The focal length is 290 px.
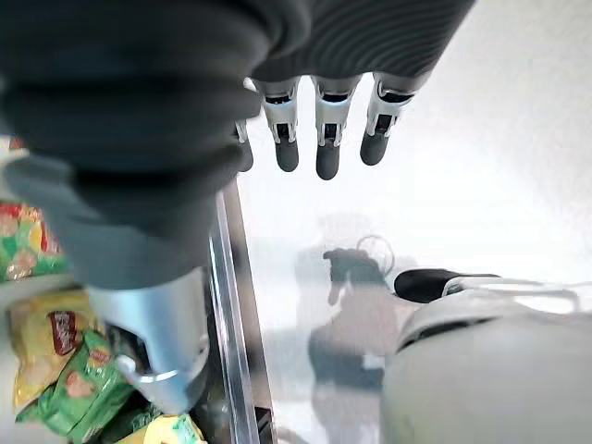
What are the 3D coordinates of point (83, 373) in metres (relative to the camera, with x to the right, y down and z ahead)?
(-0.351, 0.243, 0.518)

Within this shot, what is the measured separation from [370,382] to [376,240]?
0.949 feet

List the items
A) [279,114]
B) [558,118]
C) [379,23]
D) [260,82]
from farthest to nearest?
[558,118], [279,114], [260,82], [379,23]

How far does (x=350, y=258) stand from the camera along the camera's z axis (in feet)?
1.964

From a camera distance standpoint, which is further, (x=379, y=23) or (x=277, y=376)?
(x=277, y=376)

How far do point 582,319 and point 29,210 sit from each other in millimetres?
794

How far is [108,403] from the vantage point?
1.749 feet

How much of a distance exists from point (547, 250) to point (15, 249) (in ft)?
3.131

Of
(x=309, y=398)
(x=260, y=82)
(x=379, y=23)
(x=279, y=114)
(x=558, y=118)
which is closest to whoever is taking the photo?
(x=379, y=23)

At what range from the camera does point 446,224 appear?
1.789 feet

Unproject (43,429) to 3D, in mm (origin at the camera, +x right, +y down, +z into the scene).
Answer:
(-405, 328, 489)

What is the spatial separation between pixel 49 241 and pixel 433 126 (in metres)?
0.760

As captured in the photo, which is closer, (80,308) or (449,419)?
(449,419)

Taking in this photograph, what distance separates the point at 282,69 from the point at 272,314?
61.2cm

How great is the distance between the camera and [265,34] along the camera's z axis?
0.055 m

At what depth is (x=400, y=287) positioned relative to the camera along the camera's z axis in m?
0.565

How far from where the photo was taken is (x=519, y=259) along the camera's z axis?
51.9 centimetres

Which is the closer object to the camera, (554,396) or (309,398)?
(554,396)

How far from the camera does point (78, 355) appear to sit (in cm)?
52.5

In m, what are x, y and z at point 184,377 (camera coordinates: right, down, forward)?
(-0.027, 0.039, 0.081)

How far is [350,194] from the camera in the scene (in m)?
0.591

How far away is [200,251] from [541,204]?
2.113ft

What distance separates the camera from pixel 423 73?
91 millimetres
